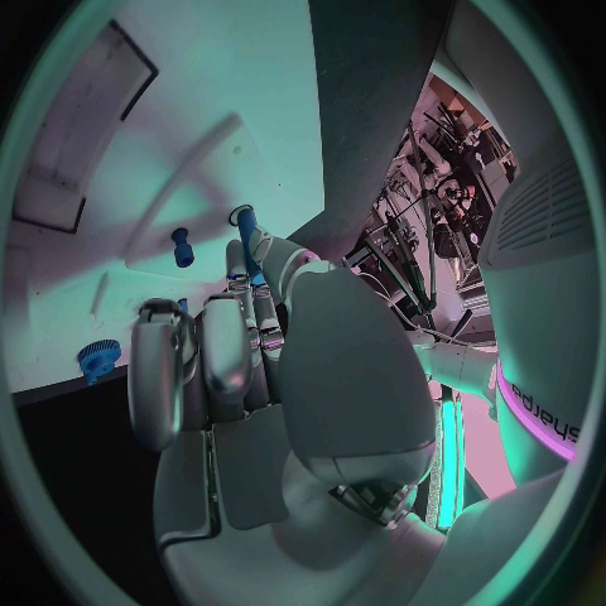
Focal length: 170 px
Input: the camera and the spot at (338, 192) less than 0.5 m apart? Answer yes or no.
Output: yes
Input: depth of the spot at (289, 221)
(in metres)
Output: 0.201
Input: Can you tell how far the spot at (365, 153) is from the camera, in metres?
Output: 0.160
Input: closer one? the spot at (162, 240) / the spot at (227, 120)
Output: spot at (227, 120)
